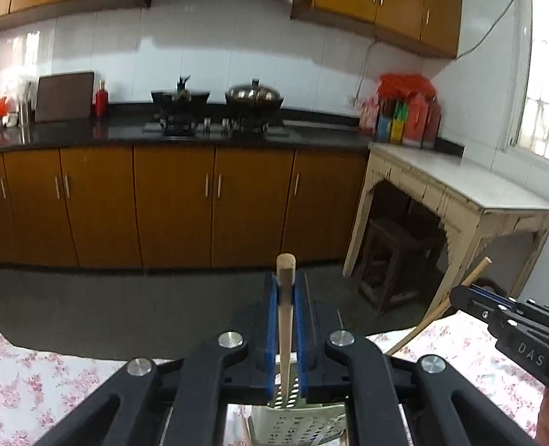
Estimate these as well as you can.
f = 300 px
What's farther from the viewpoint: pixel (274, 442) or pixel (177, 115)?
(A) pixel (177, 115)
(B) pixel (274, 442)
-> A
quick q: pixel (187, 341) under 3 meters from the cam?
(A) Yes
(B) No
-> A
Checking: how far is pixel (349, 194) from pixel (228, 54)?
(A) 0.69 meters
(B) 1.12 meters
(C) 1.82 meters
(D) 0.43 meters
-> B
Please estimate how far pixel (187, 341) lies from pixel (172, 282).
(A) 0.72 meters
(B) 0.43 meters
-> B
